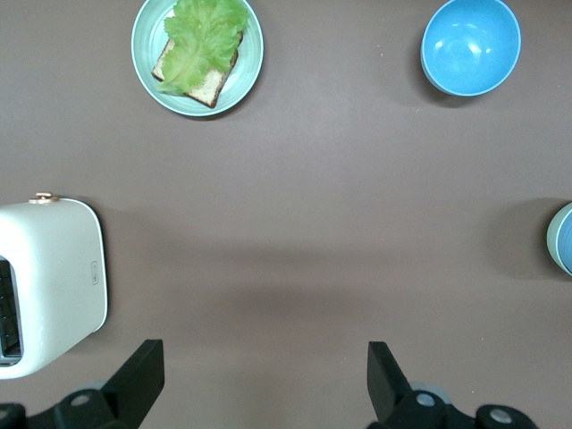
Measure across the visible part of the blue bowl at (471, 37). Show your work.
Real size ≈ 13.1 cm
Edge pixels: (421, 48), (519, 48)
Apparent size = 519 - 421 = 98 px
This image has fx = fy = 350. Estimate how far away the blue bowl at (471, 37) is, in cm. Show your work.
Distance = focal length * real size / apparent size = 350 * 13.1 / 98 = 46.8 cm
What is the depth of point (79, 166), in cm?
57.2
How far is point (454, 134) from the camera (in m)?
0.543
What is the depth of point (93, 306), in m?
0.550
